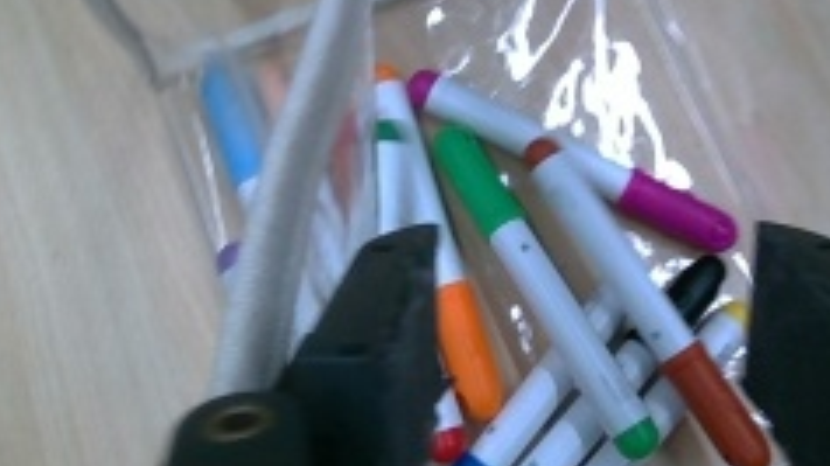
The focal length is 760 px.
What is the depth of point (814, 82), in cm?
32.3
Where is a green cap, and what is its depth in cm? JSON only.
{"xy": [464, 159], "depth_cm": 27.7}
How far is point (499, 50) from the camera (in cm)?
30.6
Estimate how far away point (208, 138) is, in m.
0.280
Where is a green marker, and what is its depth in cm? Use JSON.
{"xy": [499, 215], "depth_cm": 26.9}
